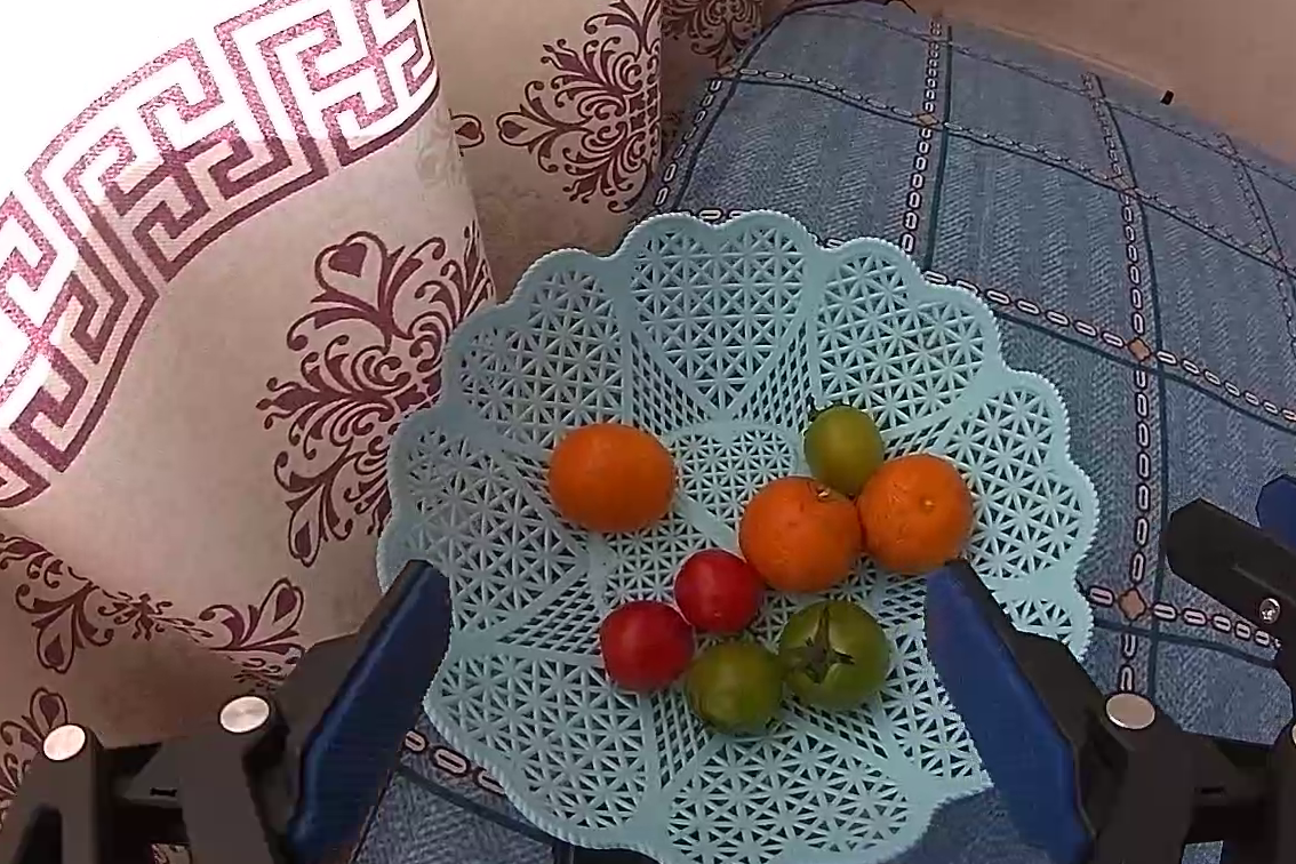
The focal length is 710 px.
What's the orange at pixel (609, 473)'s width, in centimeters?
4.2
What's the distance to the pale blue lattice basket at pixel (704, 334) from the camera position, in centimeters?
26.7
